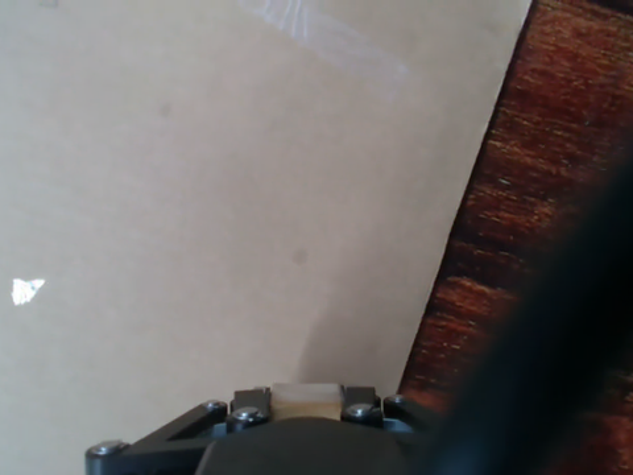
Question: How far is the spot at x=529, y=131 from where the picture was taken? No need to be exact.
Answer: About 11 inches.

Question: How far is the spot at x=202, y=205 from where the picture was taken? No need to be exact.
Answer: About 11 inches.

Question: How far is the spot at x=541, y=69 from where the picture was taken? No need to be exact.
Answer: About 11 inches.

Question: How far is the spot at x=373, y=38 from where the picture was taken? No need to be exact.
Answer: About 11 inches.

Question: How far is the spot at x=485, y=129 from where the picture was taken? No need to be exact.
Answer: About 11 inches.

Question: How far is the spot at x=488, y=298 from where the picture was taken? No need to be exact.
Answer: About 12 inches.

